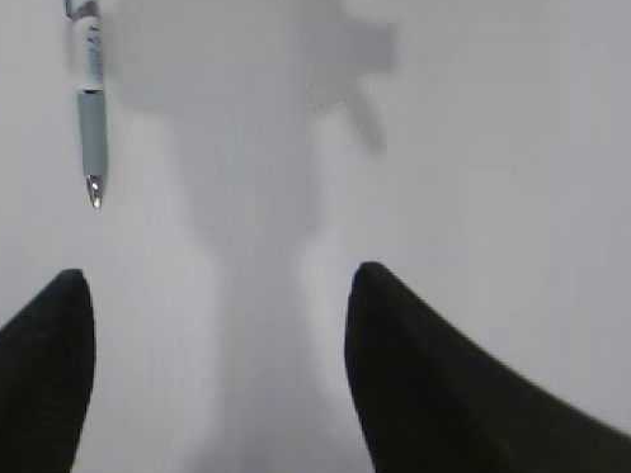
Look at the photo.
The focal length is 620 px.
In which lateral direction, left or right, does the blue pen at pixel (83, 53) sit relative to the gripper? Left
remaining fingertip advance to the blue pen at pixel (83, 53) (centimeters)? 18.1 cm
